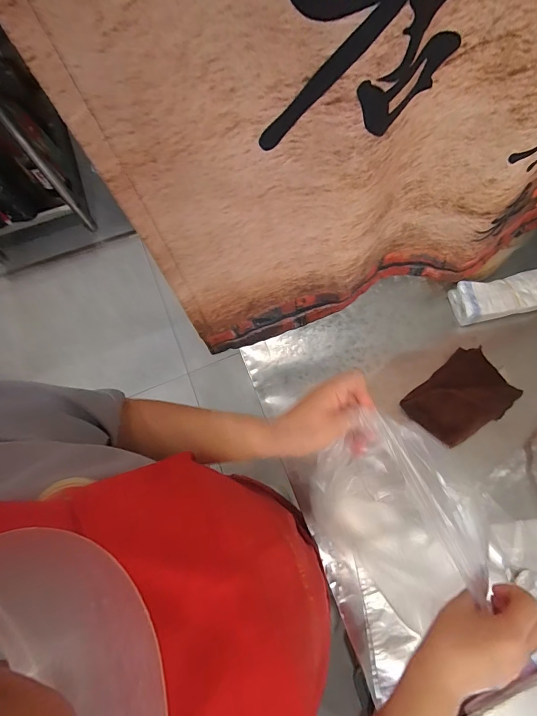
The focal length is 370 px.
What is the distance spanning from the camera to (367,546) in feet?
1.560

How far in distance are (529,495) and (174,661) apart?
0.589 m

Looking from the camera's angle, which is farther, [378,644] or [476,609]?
[378,644]

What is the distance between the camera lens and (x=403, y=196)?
42.2 centimetres

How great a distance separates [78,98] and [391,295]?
601mm

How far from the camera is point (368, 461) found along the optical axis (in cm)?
44.8

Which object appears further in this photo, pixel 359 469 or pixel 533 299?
pixel 533 299

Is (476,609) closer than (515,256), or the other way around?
(476,609)

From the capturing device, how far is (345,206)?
356 millimetres

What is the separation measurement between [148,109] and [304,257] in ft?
0.747

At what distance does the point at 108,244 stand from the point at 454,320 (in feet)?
5.387

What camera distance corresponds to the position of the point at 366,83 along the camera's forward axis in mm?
252

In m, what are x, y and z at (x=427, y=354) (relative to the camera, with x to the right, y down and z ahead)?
(0.308, -0.006, 0.663)

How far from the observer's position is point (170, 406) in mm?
438

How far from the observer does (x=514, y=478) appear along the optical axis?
55.4 cm

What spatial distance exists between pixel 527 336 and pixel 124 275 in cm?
169.7

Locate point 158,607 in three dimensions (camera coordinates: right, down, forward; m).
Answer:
(-0.066, 0.157, 0.243)

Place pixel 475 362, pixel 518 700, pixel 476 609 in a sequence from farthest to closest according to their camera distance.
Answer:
pixel 475 362
pixel 518 700
pixel 476 609

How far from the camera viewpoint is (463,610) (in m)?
0.349

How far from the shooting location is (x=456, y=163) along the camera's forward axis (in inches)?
15.07

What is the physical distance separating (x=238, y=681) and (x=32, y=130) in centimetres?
229.9

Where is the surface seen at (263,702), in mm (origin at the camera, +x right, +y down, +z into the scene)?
(-1, 232, 248)

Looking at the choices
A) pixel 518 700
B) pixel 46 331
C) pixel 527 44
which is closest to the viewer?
pixel 527 44
